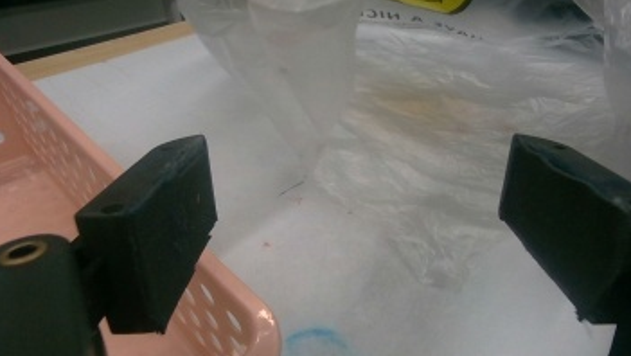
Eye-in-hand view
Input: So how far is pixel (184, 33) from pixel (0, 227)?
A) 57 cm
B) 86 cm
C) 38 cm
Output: C
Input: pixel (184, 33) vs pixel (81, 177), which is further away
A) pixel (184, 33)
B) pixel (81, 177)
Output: A
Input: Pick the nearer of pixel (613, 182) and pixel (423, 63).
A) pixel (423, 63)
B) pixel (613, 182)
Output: B
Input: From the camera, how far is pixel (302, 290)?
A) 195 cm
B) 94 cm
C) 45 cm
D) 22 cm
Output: D
